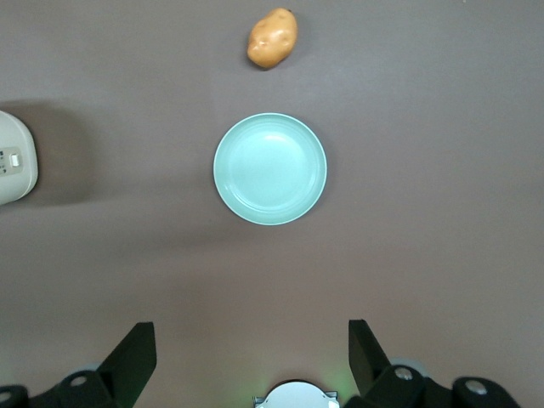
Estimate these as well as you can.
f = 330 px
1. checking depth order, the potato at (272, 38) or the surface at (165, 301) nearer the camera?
The potato at (272, 38).
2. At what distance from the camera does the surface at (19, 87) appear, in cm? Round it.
56 centimeters.
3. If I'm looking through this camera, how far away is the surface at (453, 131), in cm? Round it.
58 centimeters.
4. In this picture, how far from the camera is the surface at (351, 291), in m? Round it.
0.65 meters.
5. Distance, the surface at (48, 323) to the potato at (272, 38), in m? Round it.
0.70 meters.
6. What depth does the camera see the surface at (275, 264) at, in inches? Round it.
25 inches.
